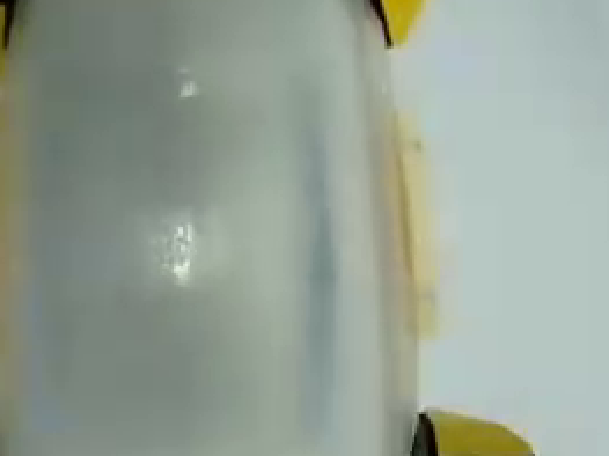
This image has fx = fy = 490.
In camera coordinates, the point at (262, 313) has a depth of thirteen centimetres.
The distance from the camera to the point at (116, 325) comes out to twelve centimetres.
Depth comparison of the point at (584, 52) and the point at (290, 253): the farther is the point at (584, 52).
